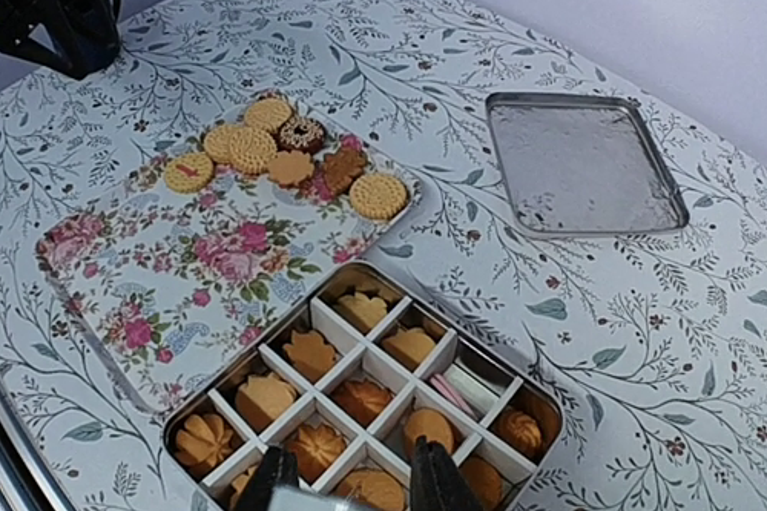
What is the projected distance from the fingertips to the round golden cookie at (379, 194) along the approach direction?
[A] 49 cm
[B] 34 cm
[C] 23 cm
B
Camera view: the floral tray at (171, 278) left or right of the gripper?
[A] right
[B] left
B
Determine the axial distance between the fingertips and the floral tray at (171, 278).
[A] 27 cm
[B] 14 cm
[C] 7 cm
A
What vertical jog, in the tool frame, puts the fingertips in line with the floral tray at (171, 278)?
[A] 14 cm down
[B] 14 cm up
A
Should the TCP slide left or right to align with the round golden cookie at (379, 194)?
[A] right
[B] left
A
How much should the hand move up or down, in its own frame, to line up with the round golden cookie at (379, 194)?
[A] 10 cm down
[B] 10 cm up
A
